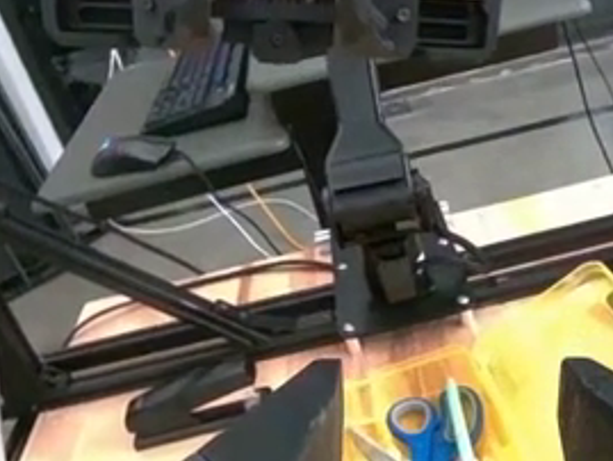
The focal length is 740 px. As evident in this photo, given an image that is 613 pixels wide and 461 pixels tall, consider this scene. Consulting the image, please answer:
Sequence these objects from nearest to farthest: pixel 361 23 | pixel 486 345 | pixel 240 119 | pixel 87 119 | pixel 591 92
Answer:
1. pixel 361 23
2. pixel 486 345
3. pixel 240 119
4. pixel 87 119
5. pixel 591 92

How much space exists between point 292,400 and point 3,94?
11.295ft

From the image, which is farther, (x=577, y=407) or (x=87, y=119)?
(x=87, y=119)

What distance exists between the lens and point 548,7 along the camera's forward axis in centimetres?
95.5

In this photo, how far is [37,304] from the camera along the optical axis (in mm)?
2686

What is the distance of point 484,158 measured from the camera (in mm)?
2858

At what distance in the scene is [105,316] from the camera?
2.727ft

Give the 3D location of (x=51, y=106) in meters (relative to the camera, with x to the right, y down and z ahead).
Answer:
(-1.140, -0.558, 3.498)

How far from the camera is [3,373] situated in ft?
2.274

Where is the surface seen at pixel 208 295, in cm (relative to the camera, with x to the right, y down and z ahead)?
(-10.3, 7.1, 81.4)

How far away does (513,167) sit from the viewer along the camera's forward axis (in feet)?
8.908

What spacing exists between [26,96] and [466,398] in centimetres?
317.2

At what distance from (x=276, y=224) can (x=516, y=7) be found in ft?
5.335

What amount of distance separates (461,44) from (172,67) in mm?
1161

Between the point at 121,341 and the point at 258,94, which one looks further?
the point at 258,94

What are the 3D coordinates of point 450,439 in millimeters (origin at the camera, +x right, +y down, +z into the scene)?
(104, 151, 519)

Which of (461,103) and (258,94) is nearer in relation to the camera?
(258,94)

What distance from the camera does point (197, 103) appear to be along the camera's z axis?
1.118 metres

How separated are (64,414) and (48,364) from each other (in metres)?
0.062

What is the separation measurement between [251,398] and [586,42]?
3339mm

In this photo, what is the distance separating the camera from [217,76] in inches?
47.23

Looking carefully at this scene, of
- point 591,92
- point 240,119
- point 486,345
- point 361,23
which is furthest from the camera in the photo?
point 591,92

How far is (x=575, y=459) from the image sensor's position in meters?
0.093
